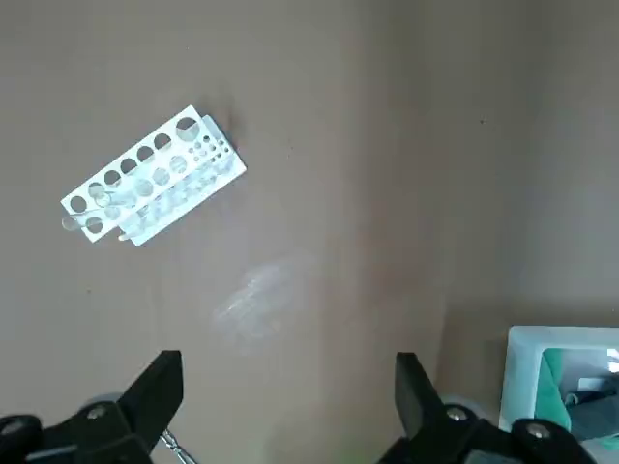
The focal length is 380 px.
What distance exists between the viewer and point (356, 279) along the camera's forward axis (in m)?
0.615

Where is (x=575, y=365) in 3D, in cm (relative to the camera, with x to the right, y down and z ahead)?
(45.8, 22.3, 64.3)

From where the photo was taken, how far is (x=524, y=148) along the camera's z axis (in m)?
0.575

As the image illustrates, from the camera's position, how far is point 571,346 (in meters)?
0.584

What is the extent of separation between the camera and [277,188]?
1.926ft

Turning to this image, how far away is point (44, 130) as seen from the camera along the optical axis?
57.0cm

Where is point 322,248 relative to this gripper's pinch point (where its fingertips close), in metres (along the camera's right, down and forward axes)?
(0.026, -0.032, 0.449)

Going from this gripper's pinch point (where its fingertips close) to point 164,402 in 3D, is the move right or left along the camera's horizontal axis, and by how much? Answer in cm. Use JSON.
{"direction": "left", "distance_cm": 4.2}

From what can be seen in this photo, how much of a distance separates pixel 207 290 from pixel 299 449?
1.104 feet

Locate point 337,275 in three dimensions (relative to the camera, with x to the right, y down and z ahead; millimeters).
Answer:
(42, 63, 614)

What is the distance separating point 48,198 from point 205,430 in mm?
474

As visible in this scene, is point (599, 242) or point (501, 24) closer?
point (501, 24)

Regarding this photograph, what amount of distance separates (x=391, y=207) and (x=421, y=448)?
531 mm

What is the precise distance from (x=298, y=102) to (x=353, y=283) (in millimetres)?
297

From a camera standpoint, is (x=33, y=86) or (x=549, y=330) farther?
(x=549, y=330)

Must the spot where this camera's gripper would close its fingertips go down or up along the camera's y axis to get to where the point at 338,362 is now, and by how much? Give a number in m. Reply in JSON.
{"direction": "down", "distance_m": 0.165}

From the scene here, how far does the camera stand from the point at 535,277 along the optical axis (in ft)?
2.019

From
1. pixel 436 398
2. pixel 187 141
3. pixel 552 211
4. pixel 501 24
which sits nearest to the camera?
pixel 436 398

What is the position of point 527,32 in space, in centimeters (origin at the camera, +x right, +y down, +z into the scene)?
(31.7, -30.0, 54.4)

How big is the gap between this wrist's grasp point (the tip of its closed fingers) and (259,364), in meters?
0.522

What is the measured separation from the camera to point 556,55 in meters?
0.550

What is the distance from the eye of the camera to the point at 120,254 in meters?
0.607

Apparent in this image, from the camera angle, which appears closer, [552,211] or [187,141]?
[187,141]

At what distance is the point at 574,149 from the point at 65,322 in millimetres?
871

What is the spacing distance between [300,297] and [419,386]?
51.4 centimetres

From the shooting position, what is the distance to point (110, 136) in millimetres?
572

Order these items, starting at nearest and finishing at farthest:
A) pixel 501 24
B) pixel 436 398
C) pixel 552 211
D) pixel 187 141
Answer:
pixel 436 398
pixel 187 141
pixel 501 24
pixel 552 211
